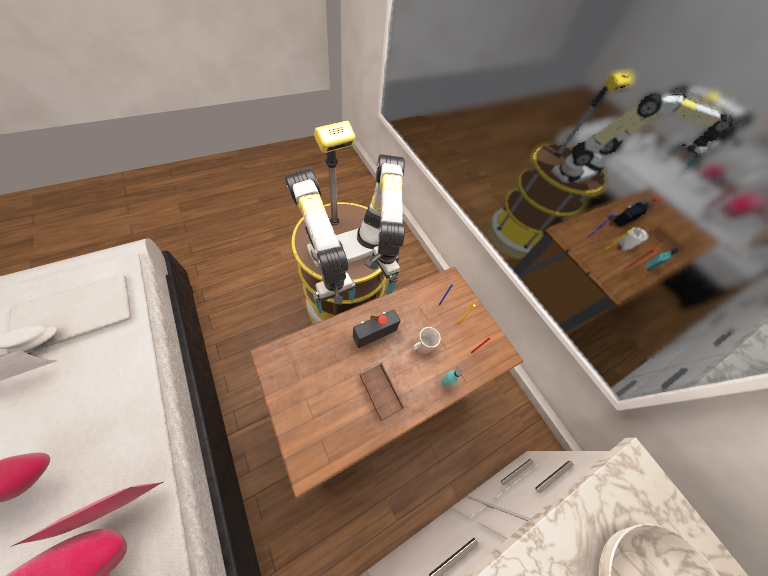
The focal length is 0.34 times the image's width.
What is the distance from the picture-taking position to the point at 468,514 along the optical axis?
1.536 m

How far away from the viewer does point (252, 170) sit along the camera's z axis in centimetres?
306.4

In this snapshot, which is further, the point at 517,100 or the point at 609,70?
the point at 517,100

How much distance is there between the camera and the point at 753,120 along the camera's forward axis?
81.9 centimetres

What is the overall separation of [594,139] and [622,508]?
4.846 feet

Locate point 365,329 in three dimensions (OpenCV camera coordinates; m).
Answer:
(-0.085, 0.190, 1.300)

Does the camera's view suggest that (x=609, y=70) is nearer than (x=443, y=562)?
Yes

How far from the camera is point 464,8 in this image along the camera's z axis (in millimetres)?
1495

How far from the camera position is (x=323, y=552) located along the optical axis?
5.293 ft

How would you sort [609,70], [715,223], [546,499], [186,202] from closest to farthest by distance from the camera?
1. [715,223]
2. [609,70]
3. [546,499]
4. [186,202]

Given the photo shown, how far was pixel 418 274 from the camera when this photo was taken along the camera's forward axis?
2638 mm

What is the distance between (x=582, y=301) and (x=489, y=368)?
2.038 ft

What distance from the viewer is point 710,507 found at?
1356 millimetres

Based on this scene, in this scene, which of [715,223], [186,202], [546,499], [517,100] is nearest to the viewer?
[715,223]

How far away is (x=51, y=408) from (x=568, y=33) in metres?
2.729

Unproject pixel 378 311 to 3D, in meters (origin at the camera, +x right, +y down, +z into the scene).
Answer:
(-0.029, 0.124, 1.496)

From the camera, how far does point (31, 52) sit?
8.491 feet

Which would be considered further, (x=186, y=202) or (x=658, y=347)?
(x=186, y=202)

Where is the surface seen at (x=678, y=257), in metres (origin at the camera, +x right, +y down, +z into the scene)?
(1.120, -0.116, 1.079)

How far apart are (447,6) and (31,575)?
2935 millimetres

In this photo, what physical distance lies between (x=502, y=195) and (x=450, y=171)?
1.631 feet

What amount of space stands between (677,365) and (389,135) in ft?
8.668

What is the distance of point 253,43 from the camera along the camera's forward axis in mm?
3262
